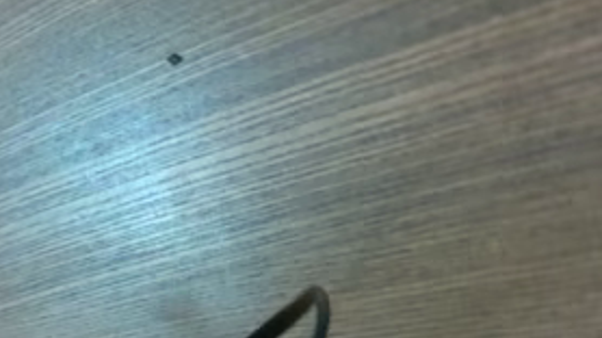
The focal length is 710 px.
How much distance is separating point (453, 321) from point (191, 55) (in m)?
0.12

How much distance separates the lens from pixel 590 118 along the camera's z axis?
7.51 inches

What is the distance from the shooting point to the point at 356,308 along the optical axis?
8.56 inches

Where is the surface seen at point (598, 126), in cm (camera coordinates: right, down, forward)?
(7.6, -1.1, 19.0)

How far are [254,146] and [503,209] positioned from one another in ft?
0.26

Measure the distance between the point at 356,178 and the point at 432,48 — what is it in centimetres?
4.4

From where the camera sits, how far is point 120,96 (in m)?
0.25

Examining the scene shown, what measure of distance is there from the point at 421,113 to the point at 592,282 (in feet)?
0.21

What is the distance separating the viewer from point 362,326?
0.711 feet

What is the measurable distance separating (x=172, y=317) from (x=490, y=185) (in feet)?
0.38

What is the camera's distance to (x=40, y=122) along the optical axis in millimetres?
265

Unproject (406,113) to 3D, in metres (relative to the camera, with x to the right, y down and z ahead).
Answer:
(0.030, -0.016, 0.209)

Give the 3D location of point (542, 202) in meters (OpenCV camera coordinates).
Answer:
(0.064, 0.009, 0.196)

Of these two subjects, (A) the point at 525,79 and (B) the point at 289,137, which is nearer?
(A) the point at 525,79

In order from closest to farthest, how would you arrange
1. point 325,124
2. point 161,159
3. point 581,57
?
1. point 581,57
2. point 325,124
3. point 161,159

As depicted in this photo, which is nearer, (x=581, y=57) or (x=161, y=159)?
(x=581, y=57)

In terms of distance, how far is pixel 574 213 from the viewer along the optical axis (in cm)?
19.3

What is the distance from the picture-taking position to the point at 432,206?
207mm

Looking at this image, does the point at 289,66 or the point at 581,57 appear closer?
the point at 581,57

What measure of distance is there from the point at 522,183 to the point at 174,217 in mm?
114

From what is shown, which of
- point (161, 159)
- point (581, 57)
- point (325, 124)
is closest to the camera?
point (581, 57)

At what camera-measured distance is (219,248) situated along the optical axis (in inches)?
9.27

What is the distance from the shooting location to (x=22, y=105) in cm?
26.9
